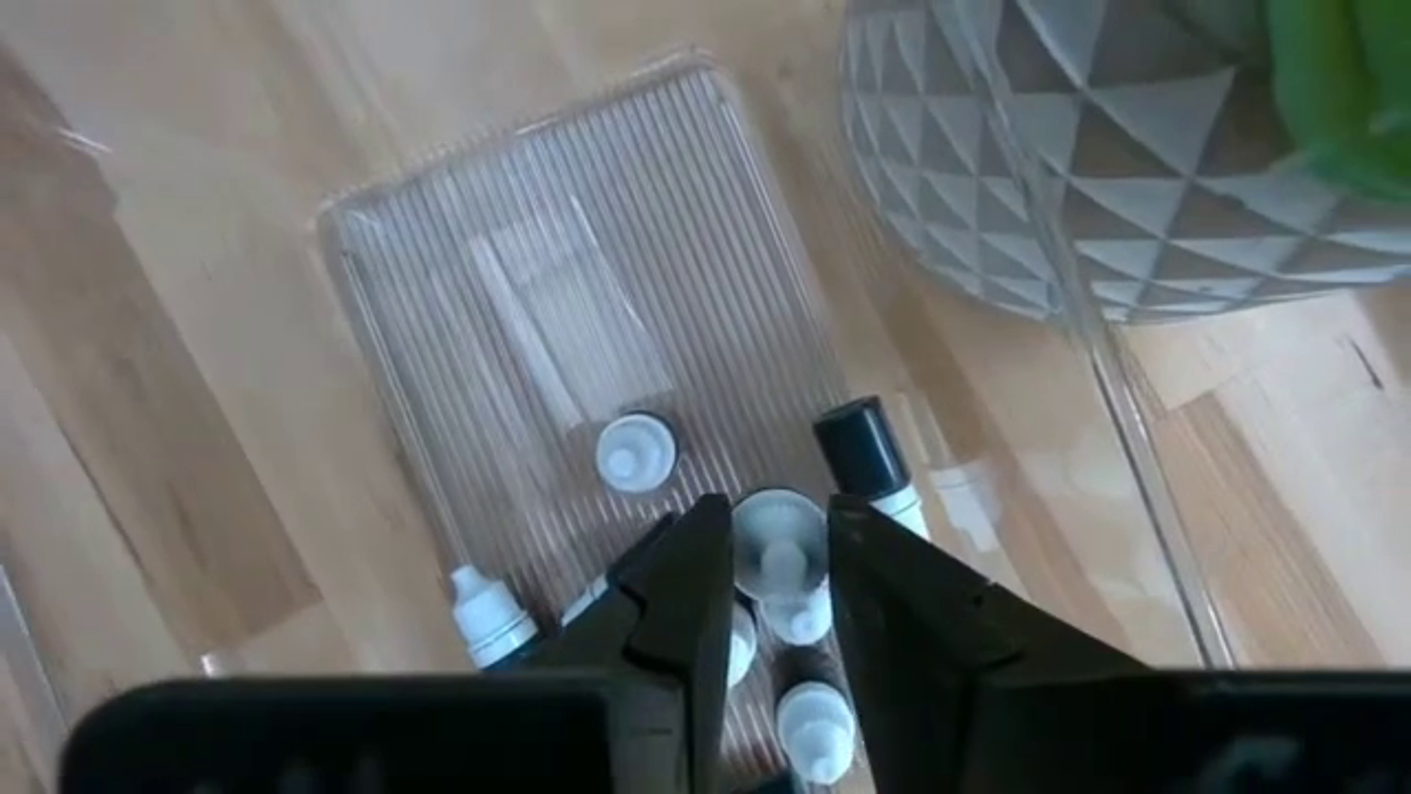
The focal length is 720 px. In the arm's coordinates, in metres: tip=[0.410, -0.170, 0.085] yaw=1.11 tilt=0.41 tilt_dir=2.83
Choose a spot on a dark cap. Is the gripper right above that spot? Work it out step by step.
Dark cap: at (856, 442)
Spot straight below the gripper: (776, 480)
Offset right in the image ≈ 0.019 m
Offset up in the image ≈ 0.011 m
Image right, in the arm's axes = (cos(yaw), sin(yaw)) = (cos(1.11), sin(1.11)) = (0.445, 0.896)
Image up, in the arm's axes = (-sin(yaw), cos(yaw)) = (-0.896, 0.445)
Move = offset right · image right + offset up · image up = 0.019 · (0.445, 0.896) + 0.011 · (-0.896, 0.445) = (-0.001, 0.022) m
Target = tip + move = (0.410, -0.170) + (-0.001, 0.022) = (0.409, -0.148) m
Length of the move = √((-0.001)² + 0.022²) = 0.022 m
Lined up (within 0.02 m)? 0.022 ≥ 0.02, so no
